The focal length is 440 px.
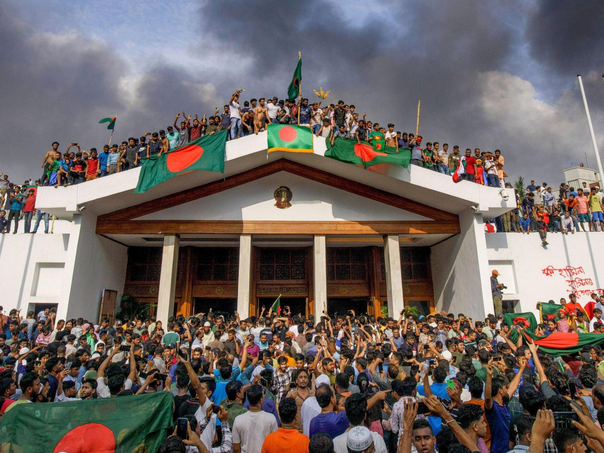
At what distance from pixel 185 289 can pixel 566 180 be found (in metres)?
36.5

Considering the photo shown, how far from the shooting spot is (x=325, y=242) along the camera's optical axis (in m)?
13.6

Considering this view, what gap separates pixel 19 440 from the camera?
371 centimetres

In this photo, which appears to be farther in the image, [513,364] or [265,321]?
[265,321]

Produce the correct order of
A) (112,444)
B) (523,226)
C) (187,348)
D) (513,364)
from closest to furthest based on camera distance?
(112,444) < (513,364) < (187,348) < (523,226)

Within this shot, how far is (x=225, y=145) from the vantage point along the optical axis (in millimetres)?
11875

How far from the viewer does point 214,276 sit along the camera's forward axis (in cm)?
1525

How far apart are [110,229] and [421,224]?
956 centimetres

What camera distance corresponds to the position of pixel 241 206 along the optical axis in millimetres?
13365

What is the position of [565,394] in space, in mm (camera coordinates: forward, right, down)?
(4017, 2381, 1521)

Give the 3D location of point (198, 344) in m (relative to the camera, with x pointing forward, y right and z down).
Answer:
(8.31, -2.00, 2.26)

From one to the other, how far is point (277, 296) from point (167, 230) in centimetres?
447

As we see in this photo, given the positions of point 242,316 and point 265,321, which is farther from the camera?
point 242,316

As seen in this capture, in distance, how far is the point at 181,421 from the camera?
4078 mm

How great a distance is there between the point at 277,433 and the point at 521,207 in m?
13.9

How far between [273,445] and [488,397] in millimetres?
1843

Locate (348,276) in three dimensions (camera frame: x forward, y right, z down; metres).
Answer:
(15.61, 1.64, 1.78)

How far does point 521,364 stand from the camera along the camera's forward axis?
5.23m

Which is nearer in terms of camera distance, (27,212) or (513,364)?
(513,364)

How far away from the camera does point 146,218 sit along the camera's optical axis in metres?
13.3

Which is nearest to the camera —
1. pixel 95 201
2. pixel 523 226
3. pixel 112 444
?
pixel 112 444

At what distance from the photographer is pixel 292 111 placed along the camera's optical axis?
43.1 ft

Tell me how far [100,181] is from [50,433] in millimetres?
9272
